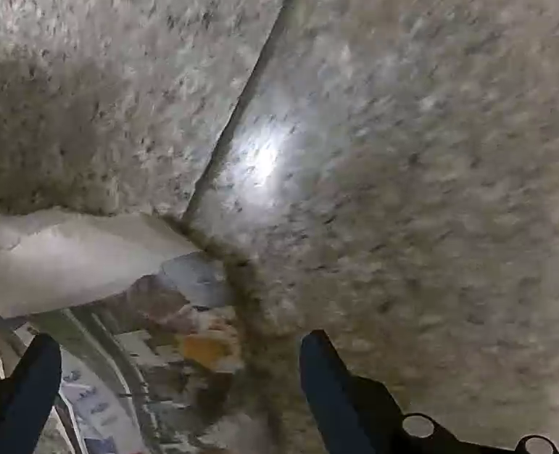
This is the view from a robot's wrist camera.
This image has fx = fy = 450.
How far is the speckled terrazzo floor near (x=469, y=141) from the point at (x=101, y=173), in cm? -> 14.2 cm
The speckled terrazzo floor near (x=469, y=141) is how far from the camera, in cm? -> 14.2 cm
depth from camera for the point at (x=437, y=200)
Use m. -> 0.146 m
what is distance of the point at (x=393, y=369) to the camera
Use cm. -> 15.2 cm
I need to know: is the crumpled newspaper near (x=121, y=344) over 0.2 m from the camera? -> Nope
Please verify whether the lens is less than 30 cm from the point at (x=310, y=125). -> Yep
